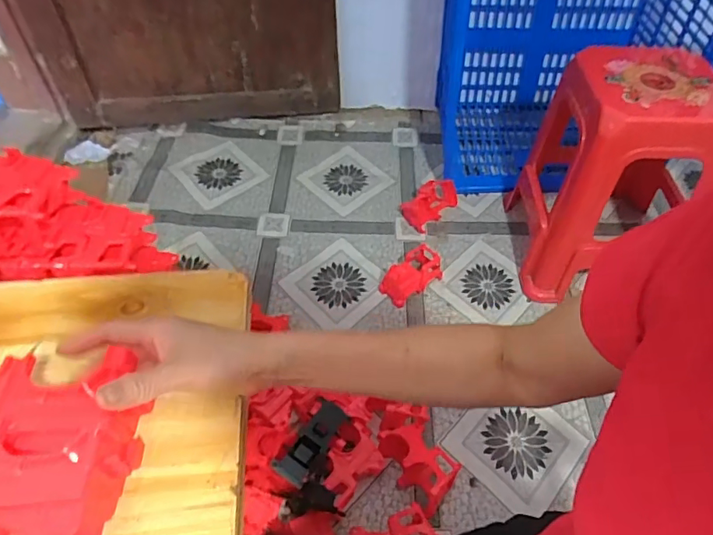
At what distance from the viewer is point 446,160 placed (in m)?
1.598

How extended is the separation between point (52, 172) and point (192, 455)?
18.36 inches

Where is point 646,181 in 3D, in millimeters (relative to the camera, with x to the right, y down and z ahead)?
(803, -240, 1344)

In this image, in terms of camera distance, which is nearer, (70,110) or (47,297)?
(47,297)

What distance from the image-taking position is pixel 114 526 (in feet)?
1.291

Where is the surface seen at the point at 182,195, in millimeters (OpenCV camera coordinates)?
(-466, -194, 1457)

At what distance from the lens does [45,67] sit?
1.511 metres

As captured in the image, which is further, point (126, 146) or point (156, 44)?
point (126, 146)

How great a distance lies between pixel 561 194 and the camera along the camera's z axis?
3.572 feet

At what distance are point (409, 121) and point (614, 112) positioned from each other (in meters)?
0.860

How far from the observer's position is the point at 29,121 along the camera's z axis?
5.475 ft

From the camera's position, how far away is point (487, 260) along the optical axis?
4.264 feet

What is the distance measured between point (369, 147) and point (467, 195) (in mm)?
365

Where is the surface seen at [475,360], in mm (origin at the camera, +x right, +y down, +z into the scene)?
(102, 79, 426)

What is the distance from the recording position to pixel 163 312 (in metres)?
0.524

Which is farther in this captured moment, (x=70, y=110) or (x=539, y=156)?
(x=70, y=110)

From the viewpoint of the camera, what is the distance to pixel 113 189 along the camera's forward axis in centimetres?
147.2

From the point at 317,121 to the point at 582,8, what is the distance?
918 millimetres

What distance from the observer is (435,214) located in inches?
55.70

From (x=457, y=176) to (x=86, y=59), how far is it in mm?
1073

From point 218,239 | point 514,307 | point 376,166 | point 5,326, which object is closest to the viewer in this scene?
point 5,326

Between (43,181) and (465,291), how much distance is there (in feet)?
2.881

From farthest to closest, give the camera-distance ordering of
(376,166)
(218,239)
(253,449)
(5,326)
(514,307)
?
(376,166) > (218,239) > (514,307) > (253,449) > (5,326)
